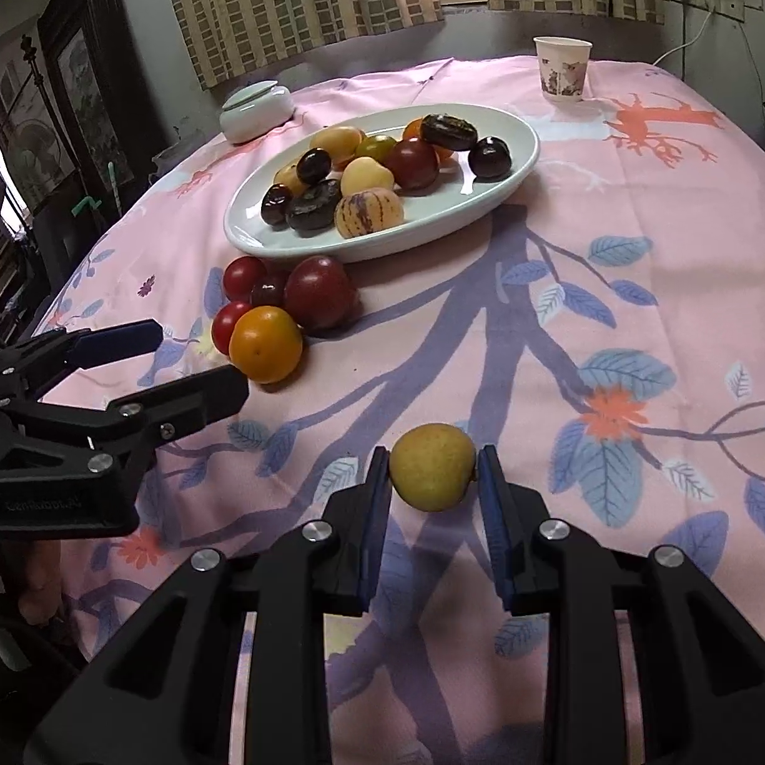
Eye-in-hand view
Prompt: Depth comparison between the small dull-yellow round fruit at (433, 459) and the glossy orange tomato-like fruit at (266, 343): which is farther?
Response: Probably the glossy orange tomato-like fruit.

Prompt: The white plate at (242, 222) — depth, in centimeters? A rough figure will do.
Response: It's about 27 cm away.

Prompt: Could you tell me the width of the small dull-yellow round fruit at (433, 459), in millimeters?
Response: It's about 25 mm across.

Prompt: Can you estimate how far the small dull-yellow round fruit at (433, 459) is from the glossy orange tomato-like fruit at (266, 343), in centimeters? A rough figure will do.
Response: Around 11 cm, point to point.

